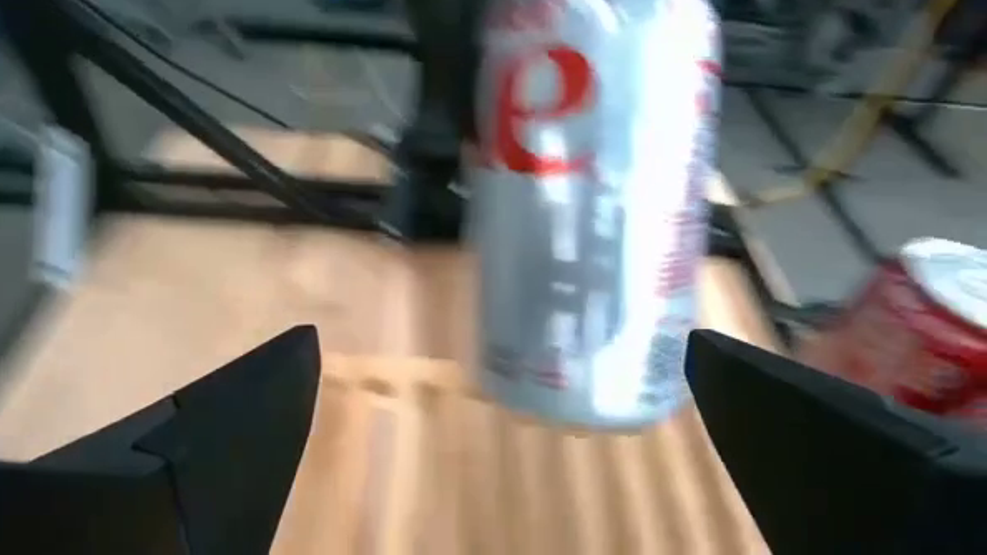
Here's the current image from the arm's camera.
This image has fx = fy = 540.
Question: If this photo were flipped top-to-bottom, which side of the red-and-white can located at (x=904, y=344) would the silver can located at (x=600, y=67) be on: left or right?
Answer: left

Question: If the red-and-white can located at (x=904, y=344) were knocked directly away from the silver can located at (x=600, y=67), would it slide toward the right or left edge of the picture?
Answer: right

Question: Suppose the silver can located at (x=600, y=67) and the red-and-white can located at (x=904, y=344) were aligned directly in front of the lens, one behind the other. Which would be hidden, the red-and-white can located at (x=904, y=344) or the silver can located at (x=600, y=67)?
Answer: the red-and-white can

